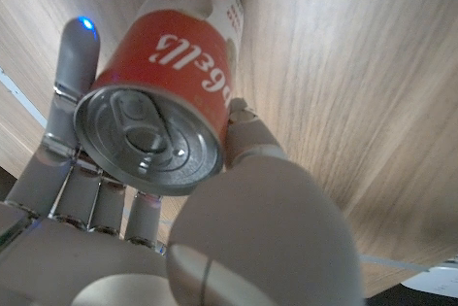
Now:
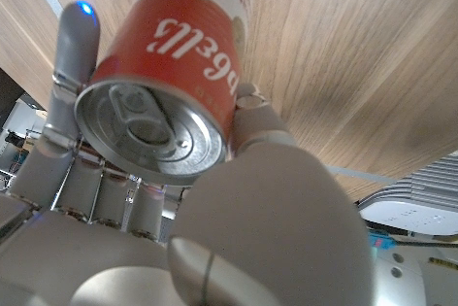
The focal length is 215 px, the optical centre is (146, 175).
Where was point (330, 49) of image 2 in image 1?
[307, 153]
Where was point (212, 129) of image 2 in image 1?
moved
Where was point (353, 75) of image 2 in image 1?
[339, 173]
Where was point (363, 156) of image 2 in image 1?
[381, 242]
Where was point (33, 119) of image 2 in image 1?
hidden
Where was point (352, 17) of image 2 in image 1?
[320, 129]
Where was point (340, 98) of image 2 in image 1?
[333, 192]
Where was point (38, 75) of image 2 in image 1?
hidden
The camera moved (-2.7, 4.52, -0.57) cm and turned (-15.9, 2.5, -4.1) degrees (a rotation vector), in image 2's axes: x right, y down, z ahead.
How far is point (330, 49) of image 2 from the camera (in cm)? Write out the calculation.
Match in image 1: (307, 153)
Lens distortion: small, but non-square pixels can throw off triangulation
Depth ≈ 19.8 cm
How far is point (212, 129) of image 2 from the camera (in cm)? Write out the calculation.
Match in image 1: it moved, so can't triangulate
Depth ≈ 8.0 cm
